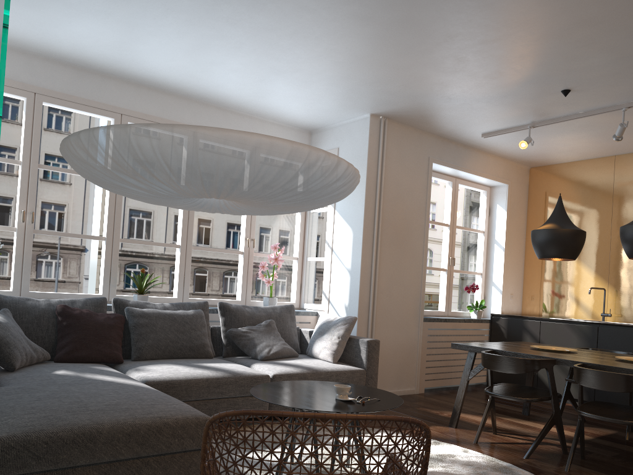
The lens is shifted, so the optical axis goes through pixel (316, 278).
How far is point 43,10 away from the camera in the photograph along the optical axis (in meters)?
3.65

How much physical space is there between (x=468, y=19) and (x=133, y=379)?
305cm

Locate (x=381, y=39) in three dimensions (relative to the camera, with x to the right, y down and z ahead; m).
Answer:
(0.45, -1.64, 3.75)

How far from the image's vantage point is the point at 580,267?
648 centimetres

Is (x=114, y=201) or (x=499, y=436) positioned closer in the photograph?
(x=499, y=436)

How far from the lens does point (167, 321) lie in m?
4.28

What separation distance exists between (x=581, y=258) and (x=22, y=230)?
5882 mm

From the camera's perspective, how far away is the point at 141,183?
7.97ft

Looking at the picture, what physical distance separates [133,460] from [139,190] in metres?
1.22

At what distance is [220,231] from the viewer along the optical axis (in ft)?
177

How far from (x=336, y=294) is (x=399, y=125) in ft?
6.03

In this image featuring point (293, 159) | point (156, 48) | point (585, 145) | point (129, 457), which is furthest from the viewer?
point (585, 145)

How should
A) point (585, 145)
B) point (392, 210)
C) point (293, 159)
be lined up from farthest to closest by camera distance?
point (585, 145) > point (392, 210) > point (293, 159)

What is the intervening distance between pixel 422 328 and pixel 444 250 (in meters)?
23.5

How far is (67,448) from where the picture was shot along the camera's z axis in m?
2.22

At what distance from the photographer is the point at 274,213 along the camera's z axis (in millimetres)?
2966

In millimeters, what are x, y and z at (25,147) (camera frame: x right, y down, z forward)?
(-2310, -1041, 4342)

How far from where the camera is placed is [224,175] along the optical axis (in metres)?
2.25

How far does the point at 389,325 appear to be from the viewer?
5.57m

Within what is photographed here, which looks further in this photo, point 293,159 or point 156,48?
point 156,48

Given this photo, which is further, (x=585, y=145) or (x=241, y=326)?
(x=585, y=145)

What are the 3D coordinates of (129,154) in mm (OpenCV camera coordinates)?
(-751, -499, 2195)

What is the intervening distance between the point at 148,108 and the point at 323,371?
2836mm
